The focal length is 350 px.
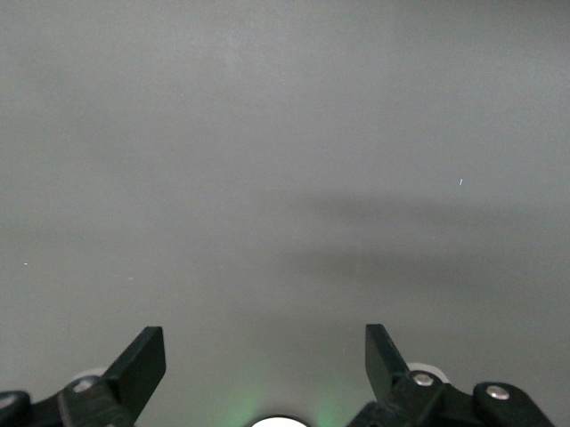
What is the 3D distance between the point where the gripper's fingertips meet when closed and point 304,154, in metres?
0.375

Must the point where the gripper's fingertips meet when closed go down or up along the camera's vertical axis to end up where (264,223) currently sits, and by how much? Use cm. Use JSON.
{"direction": "up", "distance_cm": 5.2}

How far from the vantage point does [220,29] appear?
46.2 centimetres

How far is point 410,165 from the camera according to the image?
49.9 centimetres

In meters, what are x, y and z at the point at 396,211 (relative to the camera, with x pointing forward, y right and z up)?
(0.520, 0.164, 0.009)

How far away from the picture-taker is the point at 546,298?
0.545 meters

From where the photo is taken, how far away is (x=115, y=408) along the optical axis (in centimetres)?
8.8

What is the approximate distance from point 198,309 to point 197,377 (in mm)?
146

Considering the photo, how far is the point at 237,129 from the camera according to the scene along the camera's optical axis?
50.0 centimetres

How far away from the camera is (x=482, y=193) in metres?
0.503

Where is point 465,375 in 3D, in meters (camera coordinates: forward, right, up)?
(0.596, 0.309, -0.276)

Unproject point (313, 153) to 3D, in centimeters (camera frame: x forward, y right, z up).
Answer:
(50.3, 3.7, 9.3)

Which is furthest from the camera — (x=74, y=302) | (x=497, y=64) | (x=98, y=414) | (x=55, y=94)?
(x=74, y=302)

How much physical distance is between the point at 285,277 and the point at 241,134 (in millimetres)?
235

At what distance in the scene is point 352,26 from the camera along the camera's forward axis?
45.0 centimetres

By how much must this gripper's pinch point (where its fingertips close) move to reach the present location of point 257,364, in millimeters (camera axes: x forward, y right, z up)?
(453, -43, -202)

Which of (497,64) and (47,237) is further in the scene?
(47,237)

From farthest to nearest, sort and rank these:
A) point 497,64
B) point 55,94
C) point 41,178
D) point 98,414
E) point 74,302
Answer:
point 74,302 → point 41,178 → point 55,94 → point 497,64 → point 98,414

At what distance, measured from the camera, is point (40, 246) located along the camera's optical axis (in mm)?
577

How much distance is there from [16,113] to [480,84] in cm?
66.9

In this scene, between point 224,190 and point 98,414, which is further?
point 224,190

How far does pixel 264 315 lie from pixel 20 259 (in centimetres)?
42.8

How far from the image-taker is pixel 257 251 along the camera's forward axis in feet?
1.816

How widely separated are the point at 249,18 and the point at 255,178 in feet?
0.709

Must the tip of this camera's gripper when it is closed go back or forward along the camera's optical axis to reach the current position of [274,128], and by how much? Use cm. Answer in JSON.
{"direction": "forward", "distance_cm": 33.2}

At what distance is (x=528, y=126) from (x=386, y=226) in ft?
0.774
